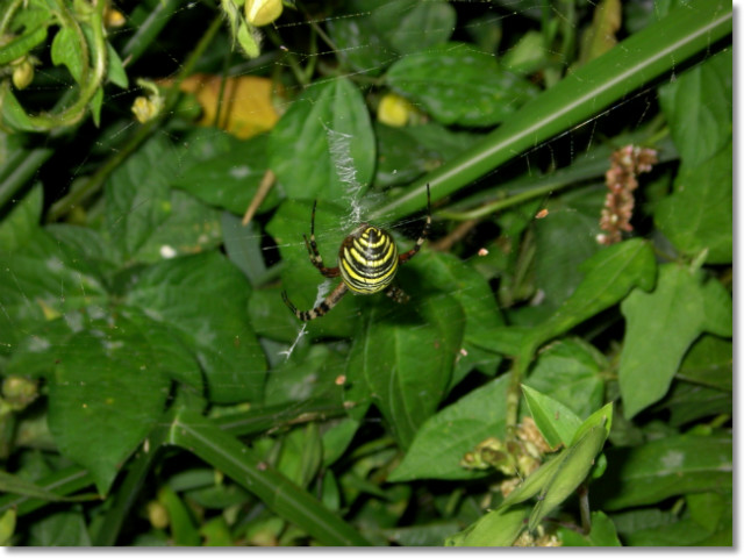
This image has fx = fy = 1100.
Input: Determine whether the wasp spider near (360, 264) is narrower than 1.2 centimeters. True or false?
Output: false
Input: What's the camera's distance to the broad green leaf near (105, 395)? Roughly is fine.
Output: 24 centimeters
